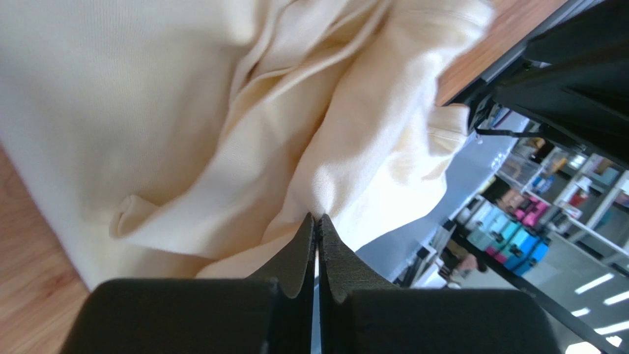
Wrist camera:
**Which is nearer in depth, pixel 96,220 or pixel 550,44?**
pixel 96,220

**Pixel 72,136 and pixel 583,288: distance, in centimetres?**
507.7 centimetres

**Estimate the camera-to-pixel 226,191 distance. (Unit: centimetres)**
16.0 centimetres

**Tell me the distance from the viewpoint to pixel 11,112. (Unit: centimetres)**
9.7 centimetres

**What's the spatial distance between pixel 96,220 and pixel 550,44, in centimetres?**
26.6 centimetres

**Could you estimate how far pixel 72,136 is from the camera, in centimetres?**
11.2 centimetres

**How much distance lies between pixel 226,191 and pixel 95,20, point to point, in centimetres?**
8.6 centimetres

